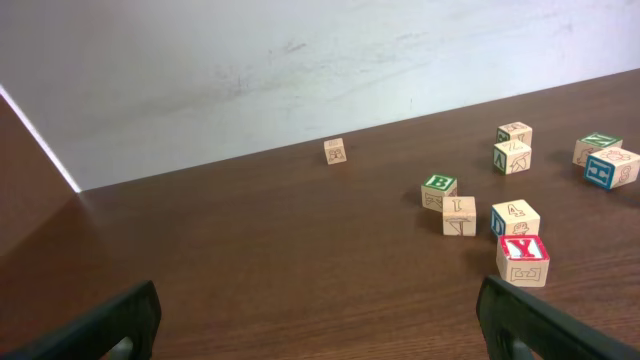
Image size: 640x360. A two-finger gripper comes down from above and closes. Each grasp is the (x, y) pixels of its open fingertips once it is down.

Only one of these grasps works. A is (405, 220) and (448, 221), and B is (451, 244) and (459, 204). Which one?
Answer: B

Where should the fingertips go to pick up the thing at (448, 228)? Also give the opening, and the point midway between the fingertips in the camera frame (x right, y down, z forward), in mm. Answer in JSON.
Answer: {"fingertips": [[436, 219], [482, 220]], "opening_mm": 44, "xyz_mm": [145, 41, 339]}

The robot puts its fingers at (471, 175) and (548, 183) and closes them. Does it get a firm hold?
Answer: No

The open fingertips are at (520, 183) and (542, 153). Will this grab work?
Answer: No

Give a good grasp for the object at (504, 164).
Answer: [[490, 167], [533, 158]]

